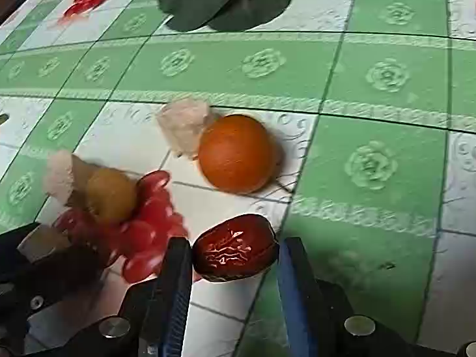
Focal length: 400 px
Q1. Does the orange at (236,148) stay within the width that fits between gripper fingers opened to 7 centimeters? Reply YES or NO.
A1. YES

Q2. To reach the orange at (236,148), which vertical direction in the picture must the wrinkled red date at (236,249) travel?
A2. up

